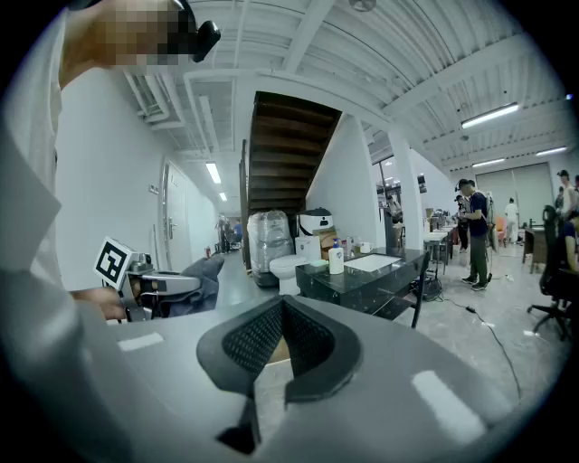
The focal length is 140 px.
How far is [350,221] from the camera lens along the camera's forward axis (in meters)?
1.902

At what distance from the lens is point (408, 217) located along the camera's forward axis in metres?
1.741

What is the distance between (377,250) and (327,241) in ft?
2.372

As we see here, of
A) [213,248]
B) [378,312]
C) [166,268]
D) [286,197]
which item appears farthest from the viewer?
[213,248]

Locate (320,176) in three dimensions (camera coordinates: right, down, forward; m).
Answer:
(0.628, -0.986, 2.468)

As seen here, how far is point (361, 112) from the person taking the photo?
1.431 m

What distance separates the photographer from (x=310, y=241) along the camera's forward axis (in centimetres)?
165.1

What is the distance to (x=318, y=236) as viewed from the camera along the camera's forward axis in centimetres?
173.6

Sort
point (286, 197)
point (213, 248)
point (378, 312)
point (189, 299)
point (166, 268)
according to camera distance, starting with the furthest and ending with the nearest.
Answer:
point (213, 248), point (286, 197), point (166, 268), point (378, 312), point (189, 299)

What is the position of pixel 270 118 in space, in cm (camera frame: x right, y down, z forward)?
(-23.2, -151.6, 158.2)

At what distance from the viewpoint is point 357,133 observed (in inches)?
61.50

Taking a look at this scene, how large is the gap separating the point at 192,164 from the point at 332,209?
122.83 inches

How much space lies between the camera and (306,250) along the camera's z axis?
1.707 m

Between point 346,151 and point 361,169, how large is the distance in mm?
433

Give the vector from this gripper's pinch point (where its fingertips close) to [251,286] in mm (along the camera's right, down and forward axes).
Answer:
(-534, 822, 1827)

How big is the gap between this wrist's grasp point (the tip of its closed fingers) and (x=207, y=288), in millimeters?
191

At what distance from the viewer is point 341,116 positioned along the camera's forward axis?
174.0cm

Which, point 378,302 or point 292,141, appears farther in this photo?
point 292,141

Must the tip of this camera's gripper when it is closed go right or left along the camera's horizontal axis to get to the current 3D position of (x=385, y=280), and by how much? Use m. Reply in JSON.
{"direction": "right", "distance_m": 0.518}

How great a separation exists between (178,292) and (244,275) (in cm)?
246.9

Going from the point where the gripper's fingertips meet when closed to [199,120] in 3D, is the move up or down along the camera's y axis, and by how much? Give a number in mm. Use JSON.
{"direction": "up", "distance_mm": 1416}

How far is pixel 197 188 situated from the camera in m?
3.176

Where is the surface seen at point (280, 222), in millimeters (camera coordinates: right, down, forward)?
(-112, -92, 1952)

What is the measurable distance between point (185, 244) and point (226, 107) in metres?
2.422

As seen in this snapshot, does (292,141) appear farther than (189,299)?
Yes

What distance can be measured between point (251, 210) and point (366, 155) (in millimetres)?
2341

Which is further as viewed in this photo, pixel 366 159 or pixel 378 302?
pixel 366 159
